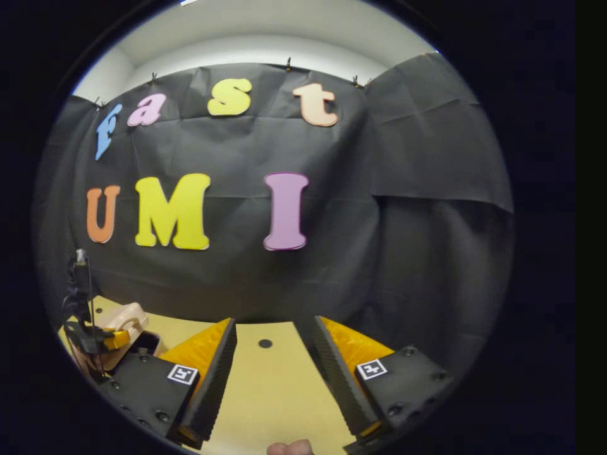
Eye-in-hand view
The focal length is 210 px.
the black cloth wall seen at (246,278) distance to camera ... 767 millimeters
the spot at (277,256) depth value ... 794 millimeters
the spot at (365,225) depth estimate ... 914 millimeters
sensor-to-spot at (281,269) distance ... 803 millimeters
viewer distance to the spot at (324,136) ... 824 millimeters
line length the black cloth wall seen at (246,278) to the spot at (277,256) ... 156 millimeters
